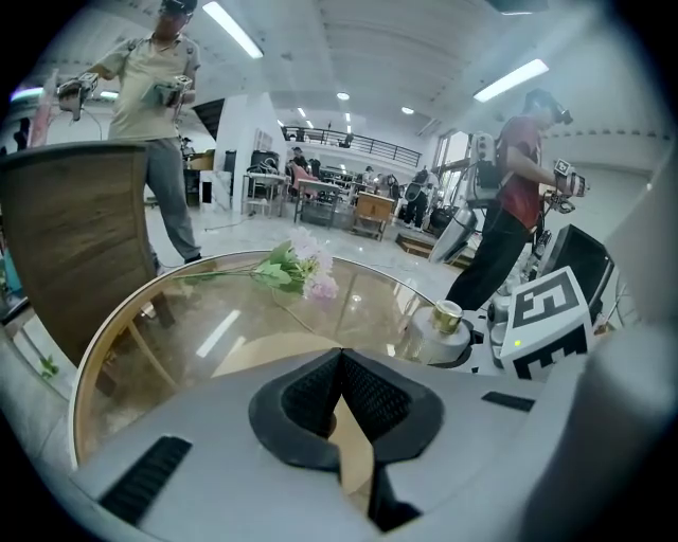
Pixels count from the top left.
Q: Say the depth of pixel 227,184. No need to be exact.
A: 266 centimeters
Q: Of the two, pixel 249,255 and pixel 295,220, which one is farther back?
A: pixel 295,220
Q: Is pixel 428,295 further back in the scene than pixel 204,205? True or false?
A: false
